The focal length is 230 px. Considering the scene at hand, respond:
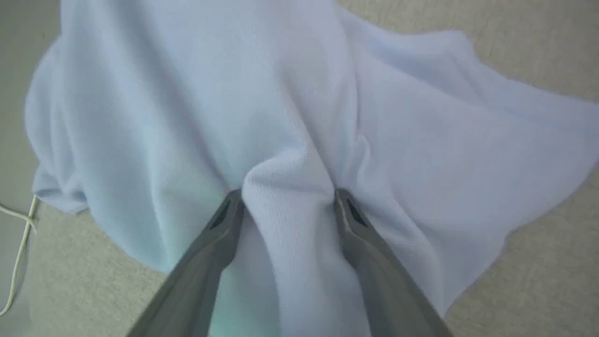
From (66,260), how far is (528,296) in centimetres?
27.3

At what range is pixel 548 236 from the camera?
109mm

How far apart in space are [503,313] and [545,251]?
3.9cm

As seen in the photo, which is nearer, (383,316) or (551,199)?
(383,316)

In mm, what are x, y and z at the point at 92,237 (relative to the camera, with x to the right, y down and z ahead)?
(-133, 48, 146)

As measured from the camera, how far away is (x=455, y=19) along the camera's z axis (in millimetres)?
137

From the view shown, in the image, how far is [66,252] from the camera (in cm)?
14.9

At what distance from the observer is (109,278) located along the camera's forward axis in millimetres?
142

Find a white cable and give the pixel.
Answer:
[22,245]

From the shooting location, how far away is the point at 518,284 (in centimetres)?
10.8

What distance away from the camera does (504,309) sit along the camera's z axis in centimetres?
10.7

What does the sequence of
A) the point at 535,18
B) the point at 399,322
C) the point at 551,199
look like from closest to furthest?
the point at 399,322, the point at 551,199, the point at 535,18

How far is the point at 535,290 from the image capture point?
0.107 meters

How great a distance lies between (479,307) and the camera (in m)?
0.108

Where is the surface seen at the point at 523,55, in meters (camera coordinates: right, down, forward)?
(0.136, -0.065, 0.129)

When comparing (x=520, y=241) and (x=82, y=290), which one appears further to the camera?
(x=82, y=290)

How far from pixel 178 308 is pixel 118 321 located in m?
0.132
